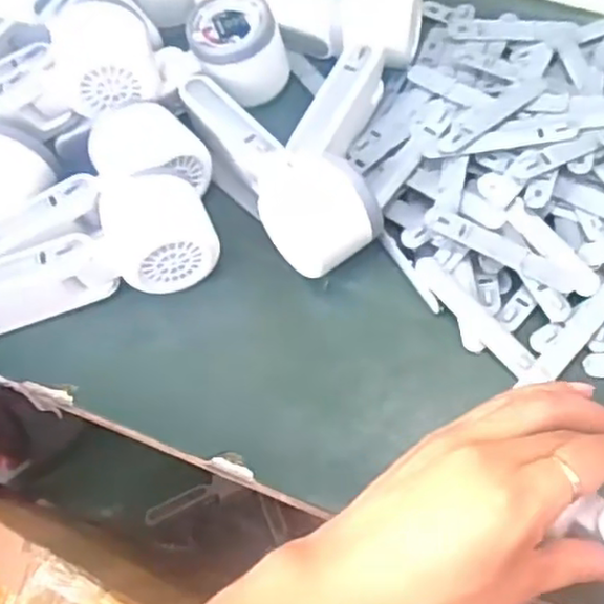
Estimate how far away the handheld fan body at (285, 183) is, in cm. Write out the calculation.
Endpoints: (194, 75), (327, 275)
Physical size ≈ 15.1 cm
Apparent size = sqrt((327 - 194)^2 + (275 - 75)^2) = 240 px
Focal length ≈ 740 px
Distance = focal length * physical size / apparent size = 740 * 15.1 / 240 = 46.6 cm
